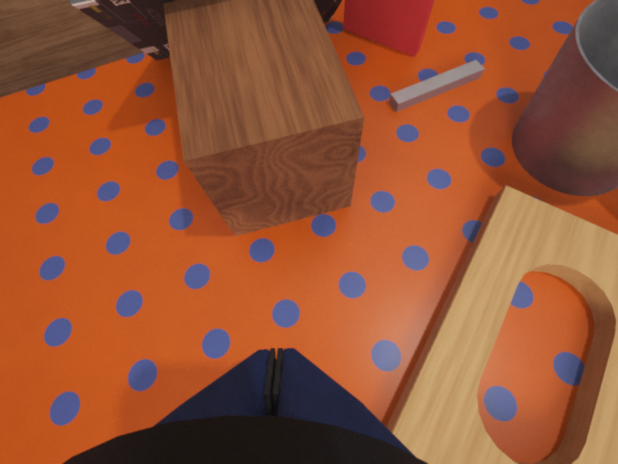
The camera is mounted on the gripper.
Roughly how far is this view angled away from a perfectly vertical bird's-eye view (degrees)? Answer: approximately 23 deg
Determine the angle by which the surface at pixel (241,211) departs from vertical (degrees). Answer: approximately 0 deg
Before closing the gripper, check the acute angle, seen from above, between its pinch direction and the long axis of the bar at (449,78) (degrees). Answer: approximately 23 deg
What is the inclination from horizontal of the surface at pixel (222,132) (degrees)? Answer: approximately 0 deg
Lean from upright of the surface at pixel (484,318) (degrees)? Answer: approximately 90 deg
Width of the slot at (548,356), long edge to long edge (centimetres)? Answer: approximately 4.2 cm
